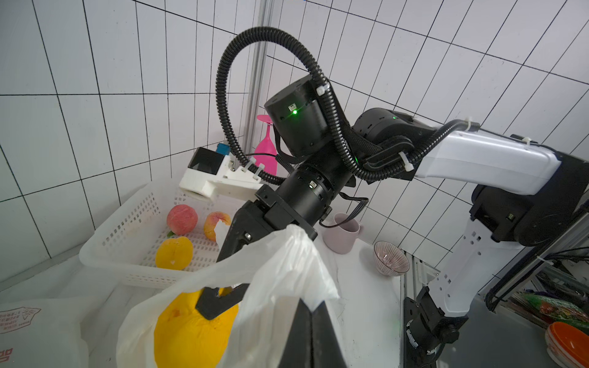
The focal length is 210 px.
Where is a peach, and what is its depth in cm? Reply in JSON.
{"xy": [182, 217], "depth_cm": 51.0}
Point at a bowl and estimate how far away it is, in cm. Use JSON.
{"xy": [397, 261], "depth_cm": 65.0}
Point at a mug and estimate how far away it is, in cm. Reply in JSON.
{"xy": [340, 236], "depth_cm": 62.7}
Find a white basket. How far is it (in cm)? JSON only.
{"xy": [121, 247], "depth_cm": 41.8}
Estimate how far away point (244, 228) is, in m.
0.175
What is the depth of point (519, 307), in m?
0.675
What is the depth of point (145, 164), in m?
0.533
